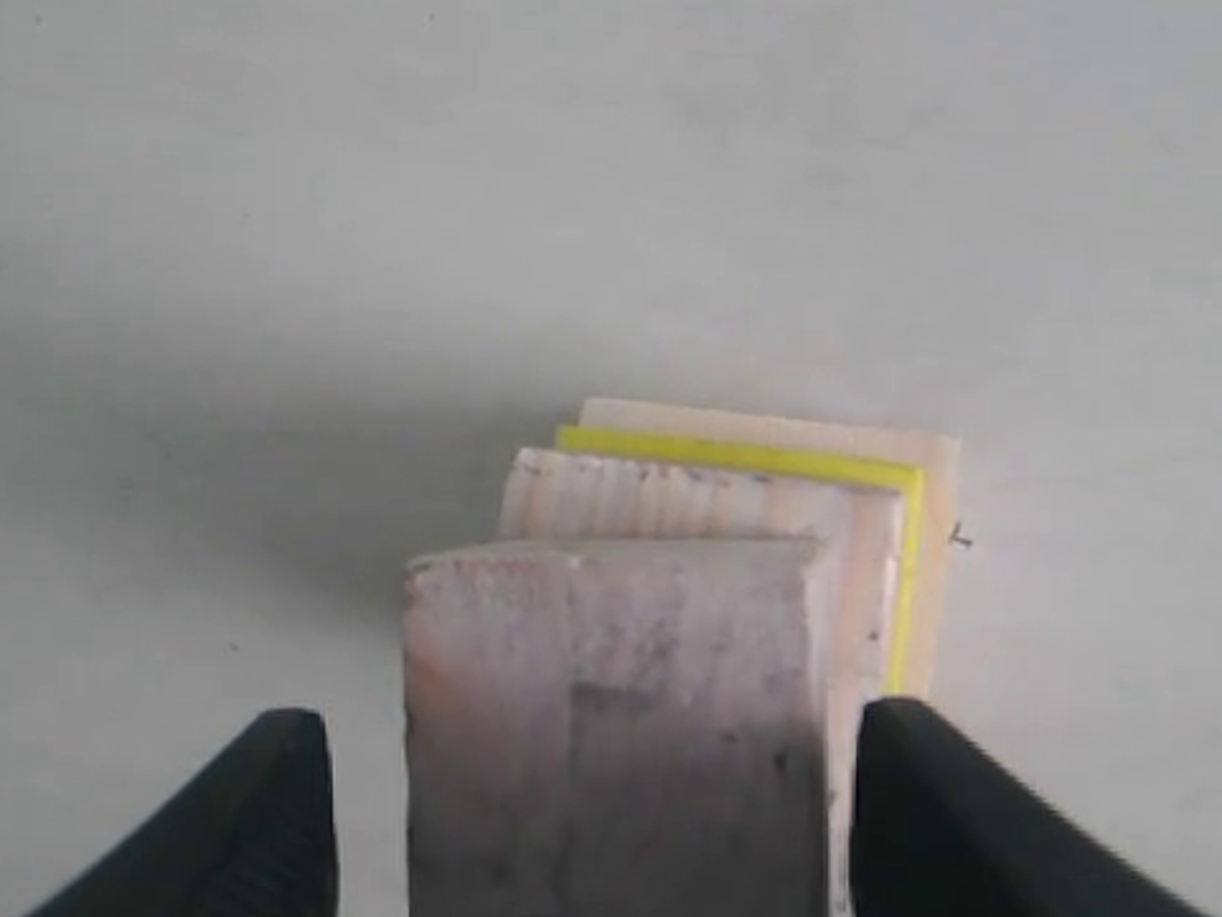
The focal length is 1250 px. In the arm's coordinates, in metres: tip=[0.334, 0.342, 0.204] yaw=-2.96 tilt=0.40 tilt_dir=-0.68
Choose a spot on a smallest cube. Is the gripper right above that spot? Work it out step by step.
Smallest cube: pixel (618, 765)
Going straight down, the gripper lands at: (594, 802)
Offset right in the picture ~ 0.003 m
Offset up in the picture ~ 0.004 m
Picture right, in the arm's axes = (cos(yaw), sin(yaw)) = (cos(-2.96), sin(-2.96)) = (-0.984, -0.181)
Picture up, in the arm's axes = (-sin(yaw), cos(yaw)) = (0.181, -0.984)
Move = offset right * picture right + offset up * picture up = 0.003 * (-0.984, -0.181) + 0.004 * (0.181, -0.984) = (-0.002, -0.004) m
Goal = tip + move = (0.334, 0.342) + (-0.002, -0.004) = (0.332, 0.338) m
Distance to move = sqrt((-0.002)**2 + (-0.004)**2) = 0.004 m
Lined up (within 0.02 m)? 0.004 < 0.02, so yes
